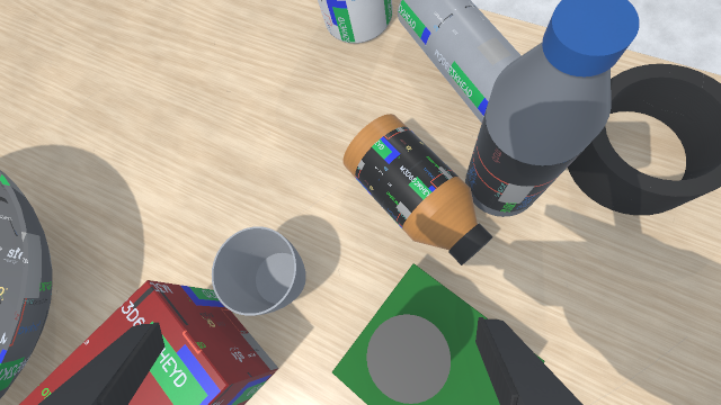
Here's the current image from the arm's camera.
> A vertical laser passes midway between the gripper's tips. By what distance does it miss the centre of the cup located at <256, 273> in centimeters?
9.4 cm
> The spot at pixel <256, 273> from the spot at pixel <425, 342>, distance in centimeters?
16.2 cm
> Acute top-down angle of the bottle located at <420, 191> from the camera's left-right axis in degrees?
50°
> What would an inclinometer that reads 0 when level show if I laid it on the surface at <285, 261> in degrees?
0°
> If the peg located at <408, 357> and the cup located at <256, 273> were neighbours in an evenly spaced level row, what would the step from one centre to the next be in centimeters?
11.5 cm
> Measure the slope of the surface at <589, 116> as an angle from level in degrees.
67°
